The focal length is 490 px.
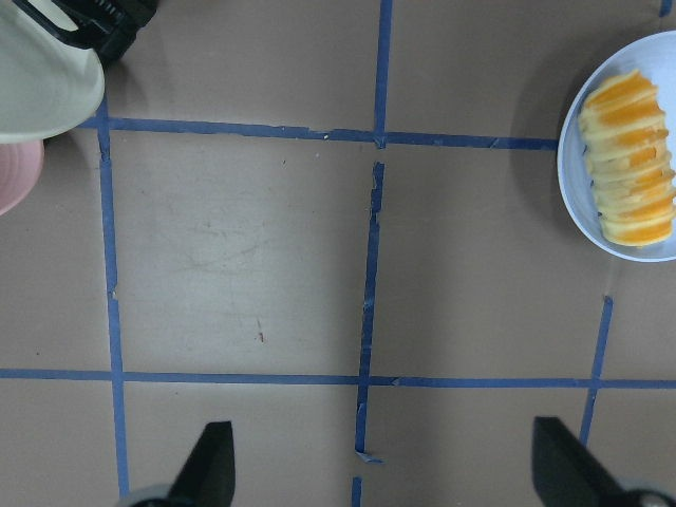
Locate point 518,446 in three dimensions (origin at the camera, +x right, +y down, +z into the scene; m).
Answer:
(0.189, 0.204, 0.522)

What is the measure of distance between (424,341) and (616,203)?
21.4 centimetres

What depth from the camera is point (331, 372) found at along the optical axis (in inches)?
19.27

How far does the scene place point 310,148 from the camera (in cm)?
43.6

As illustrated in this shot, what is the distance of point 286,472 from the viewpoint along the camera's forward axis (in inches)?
20.24

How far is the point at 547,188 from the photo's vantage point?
0.458 m

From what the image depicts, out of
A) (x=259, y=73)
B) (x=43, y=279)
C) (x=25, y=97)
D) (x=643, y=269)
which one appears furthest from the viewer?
(x=643, y=269)

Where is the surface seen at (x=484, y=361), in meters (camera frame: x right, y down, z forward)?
(0.145, 0.108, 0.496)

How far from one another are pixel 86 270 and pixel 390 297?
28.5 cm

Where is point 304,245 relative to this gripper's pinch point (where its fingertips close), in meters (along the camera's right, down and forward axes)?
(-0.046, -0.067, 0.297)

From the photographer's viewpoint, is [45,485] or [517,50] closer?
[517,50]

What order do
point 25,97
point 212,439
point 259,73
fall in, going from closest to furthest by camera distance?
point 212,439
point 25,97
point 259,73

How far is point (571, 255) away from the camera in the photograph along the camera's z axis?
47.5cm

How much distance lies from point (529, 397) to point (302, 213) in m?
0.303

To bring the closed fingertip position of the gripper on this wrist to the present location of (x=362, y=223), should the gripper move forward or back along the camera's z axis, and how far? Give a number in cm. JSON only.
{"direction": "forward", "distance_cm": 29.5}

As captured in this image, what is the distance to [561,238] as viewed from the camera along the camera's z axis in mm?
470

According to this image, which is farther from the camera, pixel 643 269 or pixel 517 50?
pixel 643 269

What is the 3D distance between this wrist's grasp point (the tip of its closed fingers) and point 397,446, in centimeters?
38.4

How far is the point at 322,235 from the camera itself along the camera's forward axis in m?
0.456

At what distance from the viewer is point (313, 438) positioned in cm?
50.6

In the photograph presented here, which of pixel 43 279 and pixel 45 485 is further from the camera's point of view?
pixel 45 485

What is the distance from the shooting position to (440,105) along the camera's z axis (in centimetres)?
43.3

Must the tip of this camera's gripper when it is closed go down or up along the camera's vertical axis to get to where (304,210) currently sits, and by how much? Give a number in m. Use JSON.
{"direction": "up", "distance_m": 0.099}

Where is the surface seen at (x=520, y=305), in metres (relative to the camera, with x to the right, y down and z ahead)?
(0.177, 0.050, 0.484)

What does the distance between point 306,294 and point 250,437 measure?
0.540ft

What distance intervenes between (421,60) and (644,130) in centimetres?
19.4

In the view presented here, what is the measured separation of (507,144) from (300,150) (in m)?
0.188
